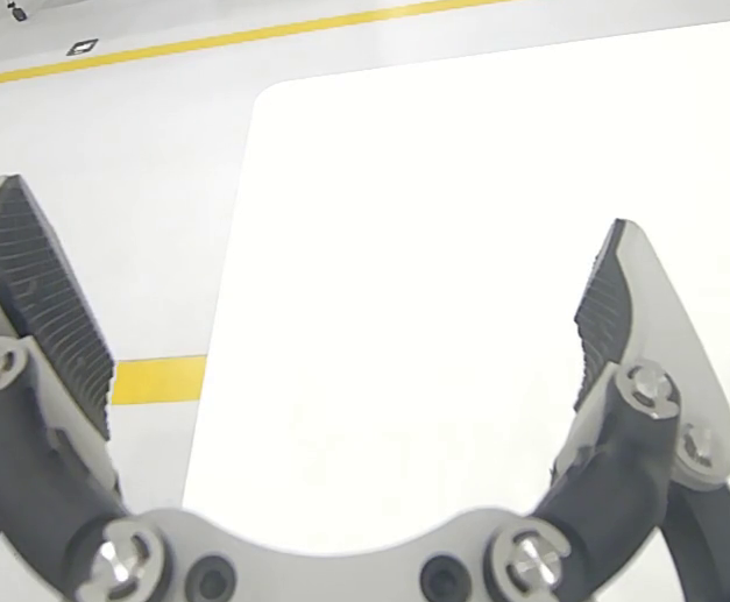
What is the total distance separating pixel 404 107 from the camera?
45.4 cm

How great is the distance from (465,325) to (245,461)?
0.142 meters

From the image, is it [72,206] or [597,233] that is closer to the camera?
[597,233]

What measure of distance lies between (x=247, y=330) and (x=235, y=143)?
142.8cm

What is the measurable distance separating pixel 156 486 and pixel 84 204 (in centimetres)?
93.5

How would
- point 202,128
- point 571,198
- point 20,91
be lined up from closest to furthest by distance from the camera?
point 571,198, point 202,128, point 20,91

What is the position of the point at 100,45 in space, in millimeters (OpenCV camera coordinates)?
(-1153, -1093, 2212)

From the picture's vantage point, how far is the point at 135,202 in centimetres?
156.6

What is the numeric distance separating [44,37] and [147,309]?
189.3 centimetres

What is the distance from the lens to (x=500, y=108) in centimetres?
43.7

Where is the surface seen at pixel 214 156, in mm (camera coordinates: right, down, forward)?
(-456, -434, 1633)

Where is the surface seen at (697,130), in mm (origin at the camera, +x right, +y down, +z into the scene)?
(244, -122, 394)

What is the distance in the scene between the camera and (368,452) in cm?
30.1

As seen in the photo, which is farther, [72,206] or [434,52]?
[434,52]

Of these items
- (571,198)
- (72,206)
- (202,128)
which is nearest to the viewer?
(571,198)

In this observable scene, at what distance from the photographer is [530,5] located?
190.2 centimetres

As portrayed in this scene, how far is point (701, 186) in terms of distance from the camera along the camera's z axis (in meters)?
0.365

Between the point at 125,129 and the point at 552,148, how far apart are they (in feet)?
5.751

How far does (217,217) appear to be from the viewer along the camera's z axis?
1.477 meters

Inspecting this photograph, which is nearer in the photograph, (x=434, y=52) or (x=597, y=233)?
(x=597, y=233)

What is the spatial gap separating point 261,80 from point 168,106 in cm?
33.9

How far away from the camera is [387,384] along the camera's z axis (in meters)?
0.320

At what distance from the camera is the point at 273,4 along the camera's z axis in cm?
221.2
